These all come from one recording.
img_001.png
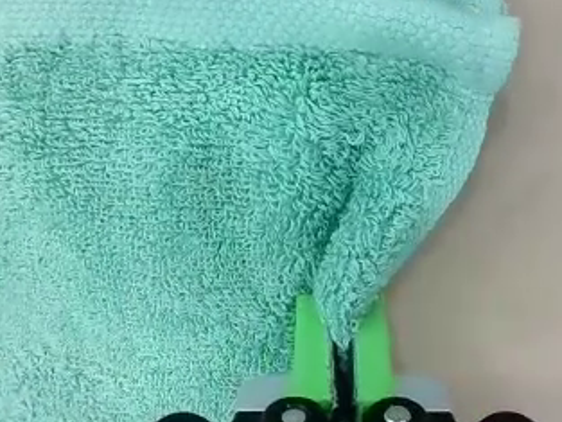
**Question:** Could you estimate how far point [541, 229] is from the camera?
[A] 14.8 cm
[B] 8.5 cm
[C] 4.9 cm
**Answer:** A

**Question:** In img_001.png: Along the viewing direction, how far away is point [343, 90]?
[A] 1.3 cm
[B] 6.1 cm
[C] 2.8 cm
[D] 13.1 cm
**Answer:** D

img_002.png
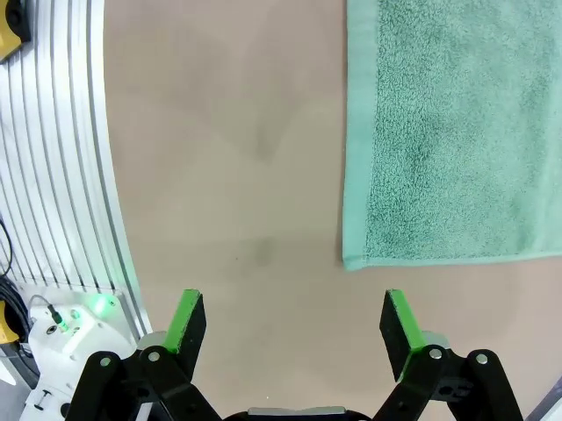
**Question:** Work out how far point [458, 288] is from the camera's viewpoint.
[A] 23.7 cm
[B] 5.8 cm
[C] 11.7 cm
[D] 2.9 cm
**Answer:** A

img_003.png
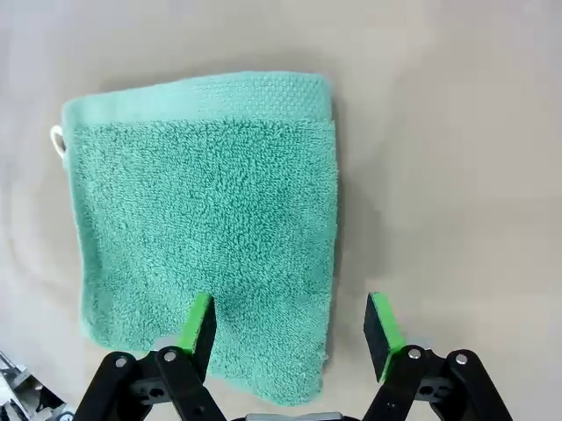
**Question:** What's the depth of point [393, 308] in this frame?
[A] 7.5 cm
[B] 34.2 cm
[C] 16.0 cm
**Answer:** C

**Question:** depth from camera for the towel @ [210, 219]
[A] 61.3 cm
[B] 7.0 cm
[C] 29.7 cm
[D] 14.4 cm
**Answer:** D

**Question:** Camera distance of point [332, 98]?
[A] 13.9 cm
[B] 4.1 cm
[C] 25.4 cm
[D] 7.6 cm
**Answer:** A

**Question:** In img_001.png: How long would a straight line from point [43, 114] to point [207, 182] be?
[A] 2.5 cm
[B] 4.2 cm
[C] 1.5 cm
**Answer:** B

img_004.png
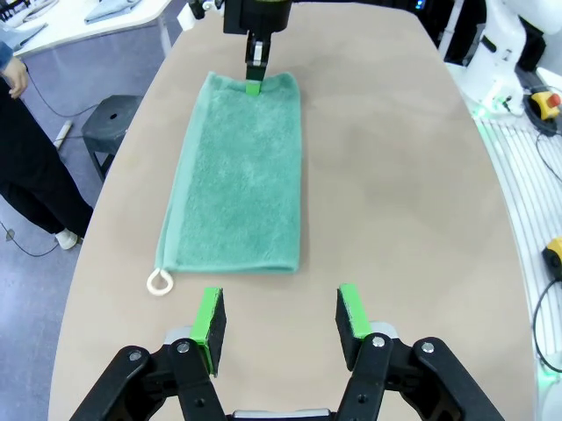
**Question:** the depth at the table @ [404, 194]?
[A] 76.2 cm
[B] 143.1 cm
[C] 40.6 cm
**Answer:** C

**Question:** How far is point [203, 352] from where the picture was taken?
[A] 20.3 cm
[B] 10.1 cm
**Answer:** B

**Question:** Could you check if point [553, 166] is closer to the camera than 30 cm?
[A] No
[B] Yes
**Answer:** A

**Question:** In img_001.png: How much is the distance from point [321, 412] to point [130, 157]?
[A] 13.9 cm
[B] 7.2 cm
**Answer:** B

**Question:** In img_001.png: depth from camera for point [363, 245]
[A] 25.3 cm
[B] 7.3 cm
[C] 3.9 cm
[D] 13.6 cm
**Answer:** D

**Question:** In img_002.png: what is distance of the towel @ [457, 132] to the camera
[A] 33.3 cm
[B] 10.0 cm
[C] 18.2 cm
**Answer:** C

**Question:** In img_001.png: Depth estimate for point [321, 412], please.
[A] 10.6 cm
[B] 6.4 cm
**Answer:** A

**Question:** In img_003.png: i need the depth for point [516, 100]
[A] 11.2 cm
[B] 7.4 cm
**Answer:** A

